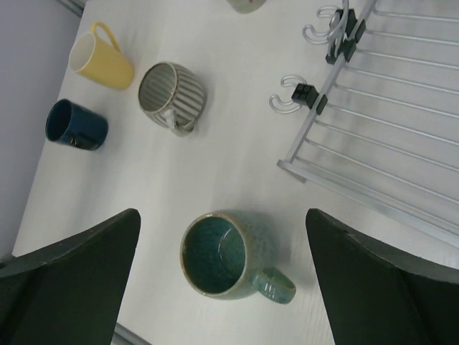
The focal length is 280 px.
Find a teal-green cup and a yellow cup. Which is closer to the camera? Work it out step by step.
Teal-green cup: pixel (226, 248), depth ≈ 37.8 cm
Yellow cup: pixel (97, 60), depth ≈ 51.5 cm
Depths: 37.8 < 51.5
Closer to the camera: teal-green cup
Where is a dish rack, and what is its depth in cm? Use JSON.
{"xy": [376, 140], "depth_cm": 32.7}
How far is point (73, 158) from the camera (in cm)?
64.5
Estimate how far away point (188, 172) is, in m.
0.463
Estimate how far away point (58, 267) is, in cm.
7.8
